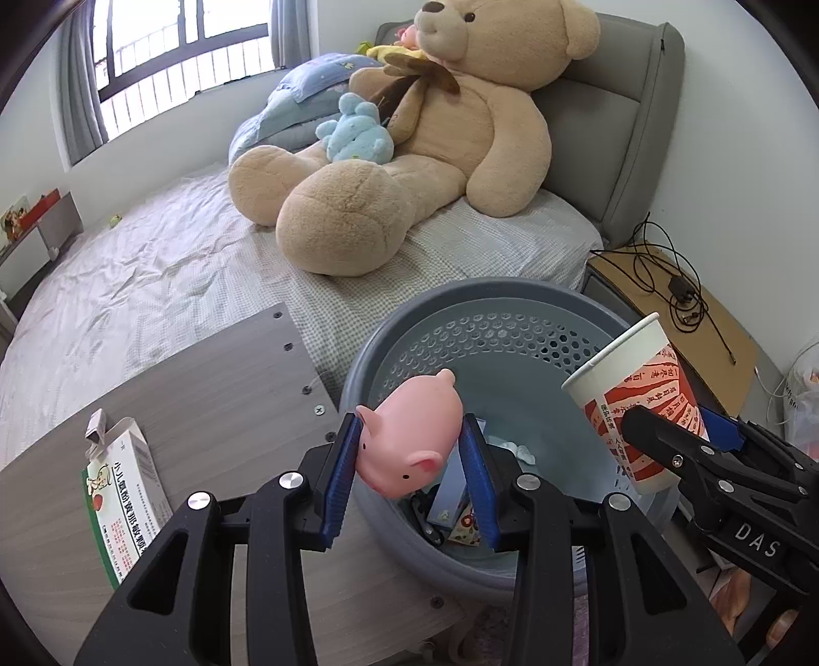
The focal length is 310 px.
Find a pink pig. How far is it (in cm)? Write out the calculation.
Pixel: (407, 436)
Edge pixels: (390, 393), (434, 481)
Size in pixels = √((434 - 390)² + (481 - 393)²) = 98 px
True size ≈ 3.5 cm
Depth = focal length × true size / size in pixels = 310 × 3.5 / 98 = 11.1 cm
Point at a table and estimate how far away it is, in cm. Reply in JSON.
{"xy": [215, 390], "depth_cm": 23.3}
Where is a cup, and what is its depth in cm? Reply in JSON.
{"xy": [634, 399], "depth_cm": 11.8}
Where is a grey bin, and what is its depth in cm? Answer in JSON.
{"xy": [410, 328], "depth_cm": 26.1}
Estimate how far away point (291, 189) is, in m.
0.55
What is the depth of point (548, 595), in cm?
3.9
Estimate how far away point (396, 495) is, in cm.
10.2
